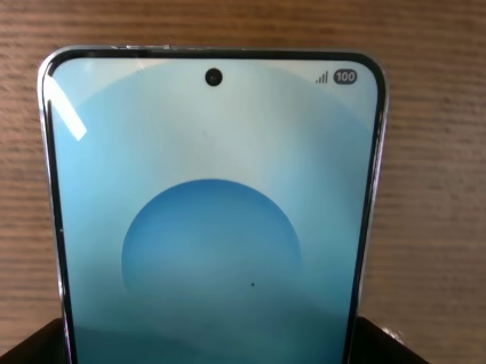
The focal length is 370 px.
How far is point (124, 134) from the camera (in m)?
0.072
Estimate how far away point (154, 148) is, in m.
0.073
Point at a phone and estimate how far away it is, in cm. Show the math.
Pixel: (213, 143)
Edge pixels: (55, 228), (367, 228)
Span in pixels = 367 - 55 = 312 px
Physical span ≈ 6.6 cm
Distance from the camera = focal length · physical span / span in pixels = 370 · 6.6 / 312 = 7.8 cm
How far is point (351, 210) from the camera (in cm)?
7.8
